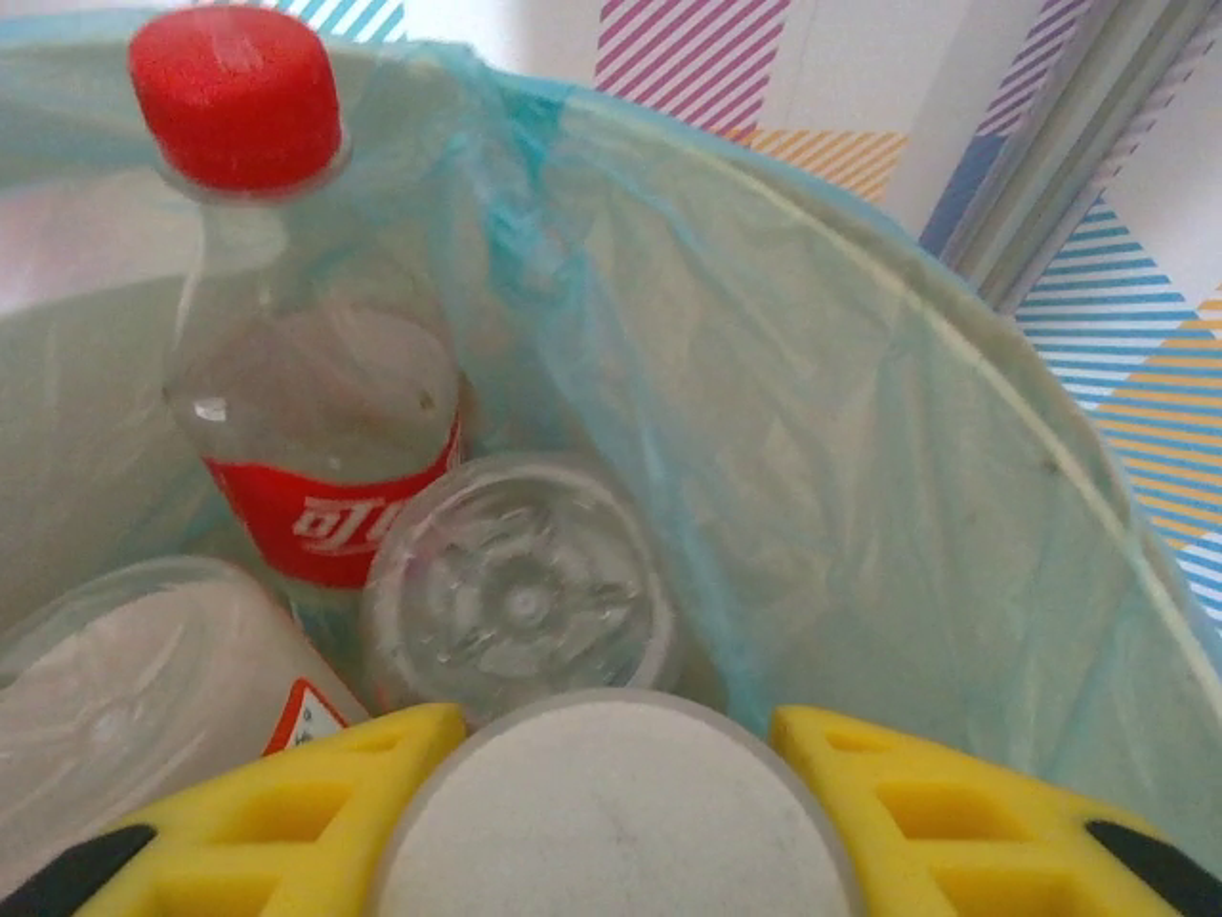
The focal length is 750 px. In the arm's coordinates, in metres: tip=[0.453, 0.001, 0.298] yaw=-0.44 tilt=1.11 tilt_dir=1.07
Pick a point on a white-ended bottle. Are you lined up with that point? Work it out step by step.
White-ended bottle: at (611, 841)
Spot straight below the gripper: (614, 744)
Error right in the picture ≈ -0.004 m
Error up in the picture ≈ -0.016 m
Picture right, in the arm's axes = (cos(yaw), sin(yaw)) = (cos(-0.44), sin(-0.44)) = (0.905, -0.426)
Picture up, in the arm's axes = (-sin(yaw), cos(yaw)) = (0.426, 0.905)
Move = error right × picture right + error up × picture up = -0.004 × (0.905, -0.426) + (-0.016) × (0.426, 0.905) = (-0.010, -0.013) m
Target = tip + move = (0.453, 0.001) + (-0.010, -0.013) = (0.443, -0.012) m
Distance to move = √((-0.010)² + (-0.013)²) = 0.016 m
Lined up (within 0.02 m)? 0.016 < 0.02, so yes
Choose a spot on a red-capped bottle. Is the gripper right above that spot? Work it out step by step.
Red-capped bottle: at (316, 365)
Spot straight below the gripper: (614, 744)
Error right in the picture ≈ -0.057 m
Error up in the picture ≈ 0.077 m
Picture right, in the arm's axes = (cos(yaw), sin(yaw)) = (cos(-0.44), sin(-0.44)) = (0.905, -0.426)
Picture up, in the arm's axes = (-sin(yaw), cos(yaw)) = (0.426, 0.905)
Move = error right × picture right + error up × picture up = -0.057 × (0.905, -0.426) + 0.077 × (0.426, 0.905) = (-0.019, 0.094) m
Target = tip + move = (0.453, 0.001) + (-0.019, 0.094) = (0.434, 0.095) m
Distance to move = √((-0.019)² + 0.094²) = 0.096 m
Lined up (within 0.02 m)? 0.096 ≥ 0.02, so no
